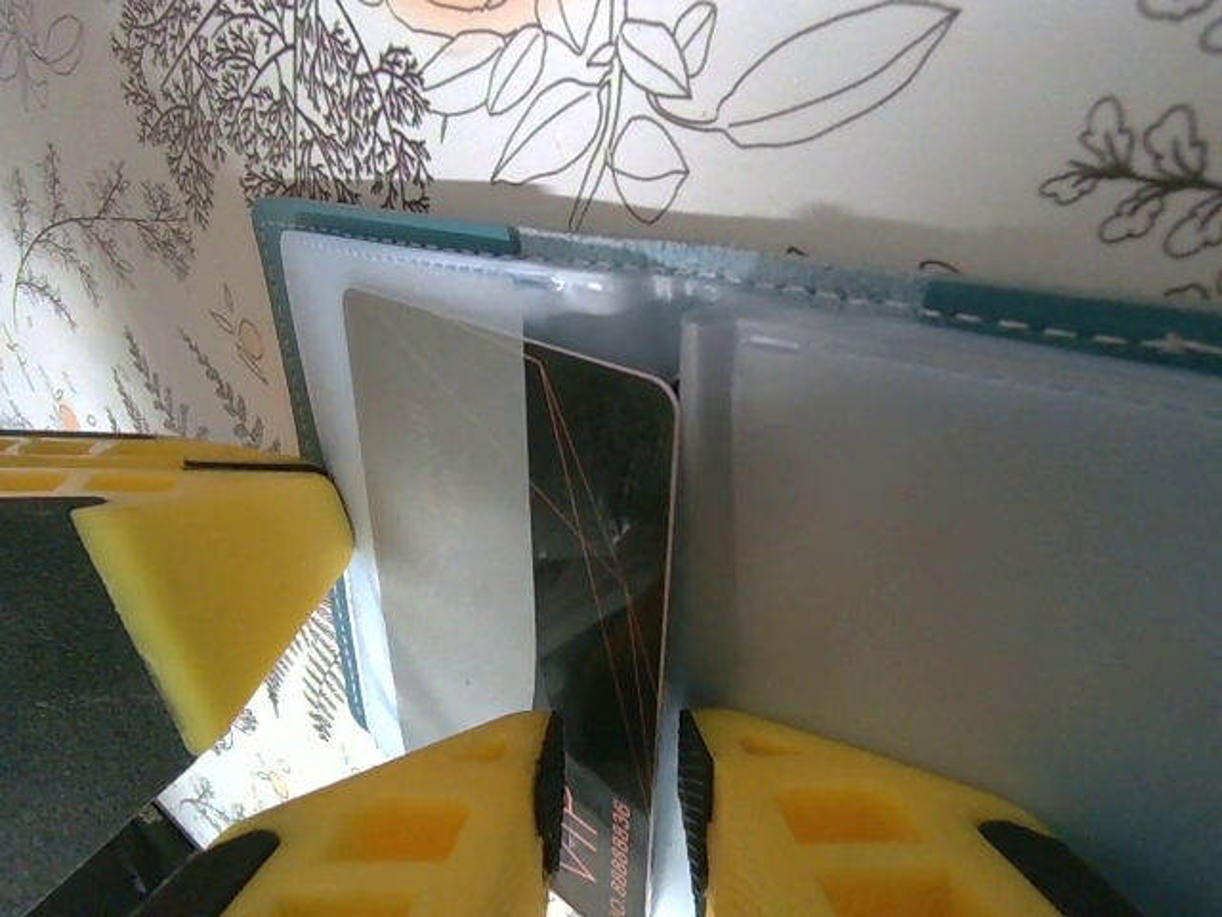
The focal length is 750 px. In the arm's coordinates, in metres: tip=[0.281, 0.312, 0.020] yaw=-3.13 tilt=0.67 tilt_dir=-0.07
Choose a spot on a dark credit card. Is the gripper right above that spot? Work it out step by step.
Dark credit card: at (596, 554)
Going straight down, the gripper lands at: (629, 738)
Error right in the picture: about -0.005 m
Error up in the picture: about 0.024 m
Picture right, in the arm's axes = (cos(yaw), sin(yaw)) = (cos(-3.13), sin(-3.13)) = (-1.000, -0.012)
Picture up, in the arm's axes = (-sin(yaw), cos(yaw)) = (0.012, -1.000)
Move = error right * picture right + error up * picture up = -0.005 * (-1.000, -0.012) + 0.024 * (0.012, -1.000) = (0.005, -0.024) m
Target = tip + move = (0.281, 0.312) + (0.005, -0.024) = (0.286, 0.288) m
Distance to move = sqrt(0.005^2 + (-0.024)^2) = 0.025 m
Lined up (within 0.02 m)? 0.025 >= 0.02, so no
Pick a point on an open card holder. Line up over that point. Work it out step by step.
Open card holder: at (1070, 325)
Going straight down, the gripper lands at: (629, 738)
Error right in the picture: about 0.038 m
Error up in the picture: about 0.056 m
Picture right, in the arm's axes = (cos(yaw), sin(yaw)) = (cos(-3.13), sin(-3.13)) = (-1.000, -0.012)
Picture up, in the arm's axes = (-sin(yaw), cos(yaw)) = (0.012, -1.000)
Move = error right * picture right + error up * picture up = 0.038 * (-1.000, -0.012) + 0.056 * (0.012, -1.000) = (-0.037, -0.056) m
Target = tip + move = (0.281, 0.312) + (-0.037, -0.056) = (0.244, 0.256) m
Distance to move = sqrt((-0.037)^2 + (-0.056)^2) = 0.067 m
Lined up to begin with (within 0.02 m)? 0.067 >= 0.02, so no
